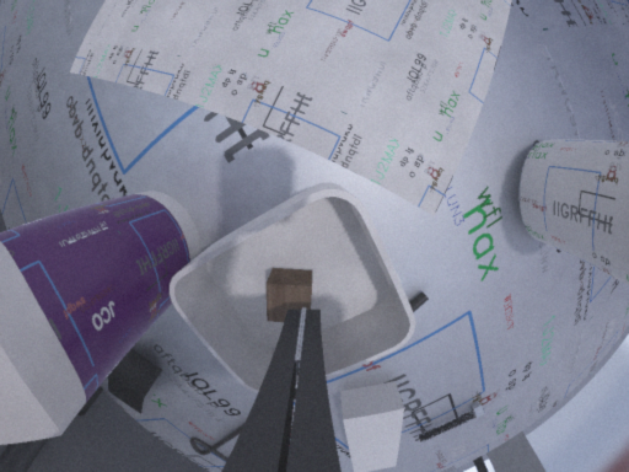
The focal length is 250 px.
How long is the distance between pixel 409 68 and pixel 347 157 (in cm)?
6.5

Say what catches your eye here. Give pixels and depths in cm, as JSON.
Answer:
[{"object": "bottle", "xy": [81, 302], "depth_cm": 5.0}, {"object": "can", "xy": [573, 200], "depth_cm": 7.7}, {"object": "tray", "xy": [338, 285], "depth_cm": 14.0}, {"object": "bolt", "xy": [460, 419], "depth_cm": 17.6}, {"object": "block", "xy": [288, 291], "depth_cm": 11.7}]

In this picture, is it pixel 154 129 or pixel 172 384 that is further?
pixel 172 384

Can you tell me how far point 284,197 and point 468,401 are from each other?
261mm

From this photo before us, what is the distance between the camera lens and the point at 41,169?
121 millimetres

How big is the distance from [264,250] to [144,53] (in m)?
0.15

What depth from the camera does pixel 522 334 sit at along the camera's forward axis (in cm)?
15.9

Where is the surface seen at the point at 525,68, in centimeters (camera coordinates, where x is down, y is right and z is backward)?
(-11.7, 14.8, -10.1)

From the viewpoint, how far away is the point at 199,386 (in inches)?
6.81

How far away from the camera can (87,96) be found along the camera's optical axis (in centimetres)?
10.8

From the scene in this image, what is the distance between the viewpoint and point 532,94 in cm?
10.6

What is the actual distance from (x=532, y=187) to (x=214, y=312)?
0.20 meters

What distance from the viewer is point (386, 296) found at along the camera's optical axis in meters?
0.14

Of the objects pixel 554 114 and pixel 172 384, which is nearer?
pixel 554 114

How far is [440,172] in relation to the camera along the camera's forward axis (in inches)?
4.91

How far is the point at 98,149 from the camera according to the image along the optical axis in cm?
12.0

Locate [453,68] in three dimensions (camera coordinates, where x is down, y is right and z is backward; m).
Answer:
(-0.098, 0.082, -0.107)

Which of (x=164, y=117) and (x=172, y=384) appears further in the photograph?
(x=172, y=384)
